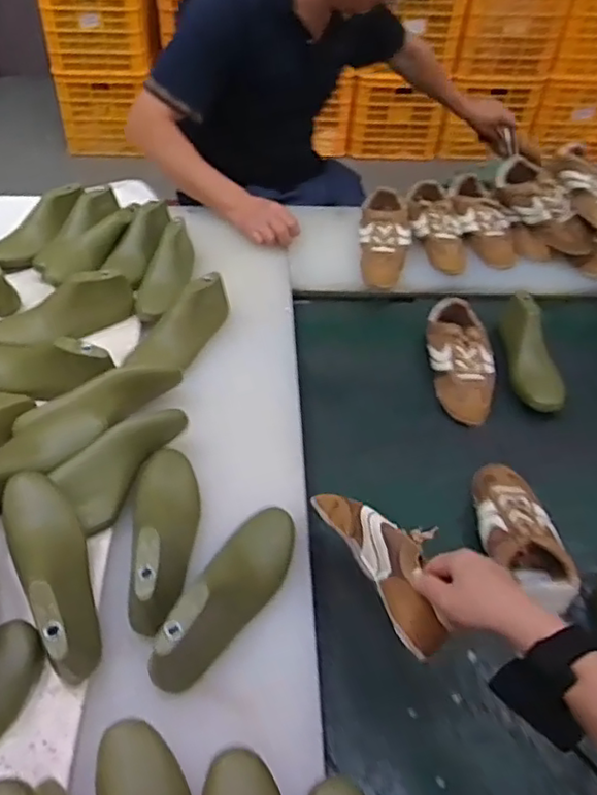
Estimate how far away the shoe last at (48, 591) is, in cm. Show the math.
Edge pixels: (22, 471), (90, 674)
Real span parallel to the image plane ≈ 22.1 cm
Apparent span = √((90 - 22)² + (674 - 471)²) = 214 px
Focal length ≈ 660 px
Depth = focal length × real span / apparent span = 660 × 22.1 / 214 = 68.2 cm
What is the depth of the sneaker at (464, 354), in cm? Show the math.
Edge pixels: (448, 297), (475, 427)
Real span parallel to the image plane ≈ 20.4 cm
Apparent span = √((475 - 448)² + (427 - 297)²) = 133 px
Depth = focal length × real span / apparent span = 660 × 20.4 / 133 = 101.2 cm
